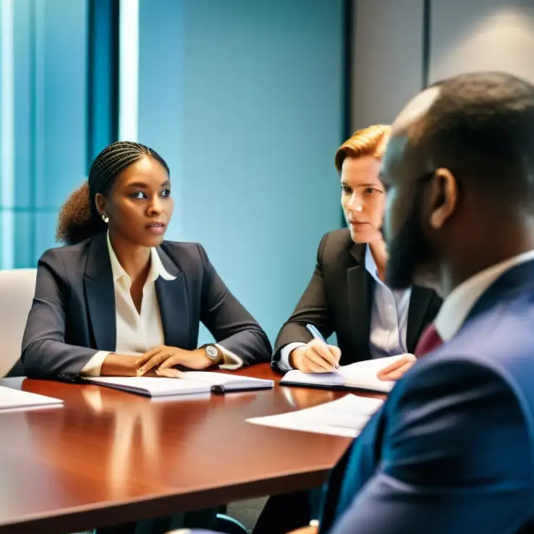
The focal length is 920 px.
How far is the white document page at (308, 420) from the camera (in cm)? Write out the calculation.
Edges: (247, 421), (383, 401)
Actual span ≈ 30.1 cm
Span in pixels = √((383 - 247)² + (421 - 401)²) = 137 px
Distance from the camera = focal length · actual span / span in pixels = 920 · 30.1 / 137 = 202.1 cm
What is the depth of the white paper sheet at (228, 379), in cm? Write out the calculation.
Edges: (181, 376), (274, 385)
Actual span ≈ 25.5 cm
Span in pixels = √((274 - 181)² + (385 - 376)²) = 93 px
Distance from the camera = focal length · actual span / span in pixels = 920 · 25.5 / 93 = 252.3 cm
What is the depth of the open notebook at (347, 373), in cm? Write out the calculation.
Edges: (283, 375), (398, 359)
Actual span ≈ 31.8 cm
Span in pixels = √((398 - 283)² + (375 - 359)²) = 116 px
Distance from the camera = focal length · actual span / span in pixels = 920 · 31.8 / 116 = 252.2 cm
